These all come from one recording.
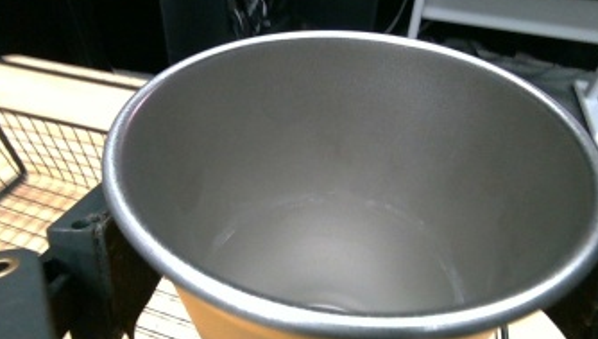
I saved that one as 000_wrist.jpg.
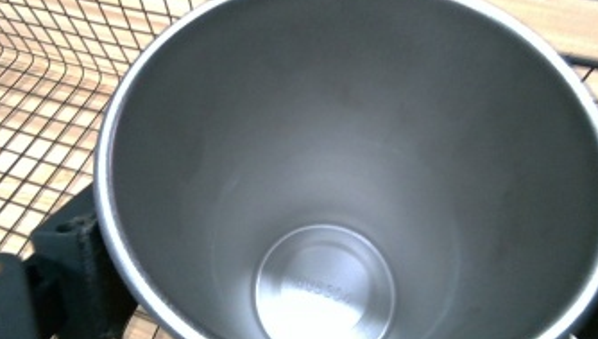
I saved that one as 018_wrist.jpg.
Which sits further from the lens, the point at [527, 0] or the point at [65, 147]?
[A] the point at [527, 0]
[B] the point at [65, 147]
[A] the point at [527, 0]
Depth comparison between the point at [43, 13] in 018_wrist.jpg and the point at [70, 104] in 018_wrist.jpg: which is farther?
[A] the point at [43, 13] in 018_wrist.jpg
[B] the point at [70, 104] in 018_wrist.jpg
[A] the point at [43, 13] in 018_wrist.jpg
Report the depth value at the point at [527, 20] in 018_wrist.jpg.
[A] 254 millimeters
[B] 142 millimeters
[A] 254 millimeters
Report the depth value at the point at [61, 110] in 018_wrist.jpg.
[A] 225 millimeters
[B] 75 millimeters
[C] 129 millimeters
[A] 225 millimeters
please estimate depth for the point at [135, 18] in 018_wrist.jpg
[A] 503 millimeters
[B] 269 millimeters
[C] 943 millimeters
[B] 269 millimeters
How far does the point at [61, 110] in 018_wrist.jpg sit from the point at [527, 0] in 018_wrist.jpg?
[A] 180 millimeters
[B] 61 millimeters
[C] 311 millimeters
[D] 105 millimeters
[C] 311 millimeters
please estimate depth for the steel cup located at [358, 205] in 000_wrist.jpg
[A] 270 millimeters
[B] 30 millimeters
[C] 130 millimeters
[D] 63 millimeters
[C] 130 millimeters
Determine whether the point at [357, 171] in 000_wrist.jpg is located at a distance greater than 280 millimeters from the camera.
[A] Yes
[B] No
[B] No
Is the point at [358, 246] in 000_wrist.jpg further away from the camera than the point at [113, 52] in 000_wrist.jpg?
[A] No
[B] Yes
[A] No
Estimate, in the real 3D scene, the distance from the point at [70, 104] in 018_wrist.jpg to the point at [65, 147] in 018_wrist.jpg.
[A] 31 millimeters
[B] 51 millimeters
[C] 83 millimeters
[A] 31 millimeters
